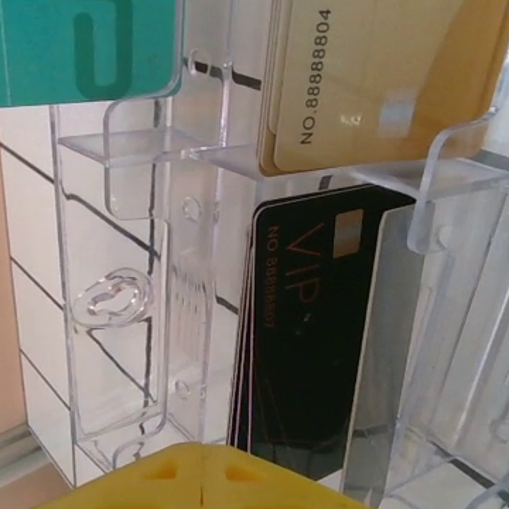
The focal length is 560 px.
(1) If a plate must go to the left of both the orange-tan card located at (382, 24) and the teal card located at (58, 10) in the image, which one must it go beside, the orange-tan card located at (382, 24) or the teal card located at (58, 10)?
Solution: the teal card
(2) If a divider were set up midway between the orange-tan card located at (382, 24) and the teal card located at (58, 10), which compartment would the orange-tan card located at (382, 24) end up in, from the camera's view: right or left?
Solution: right
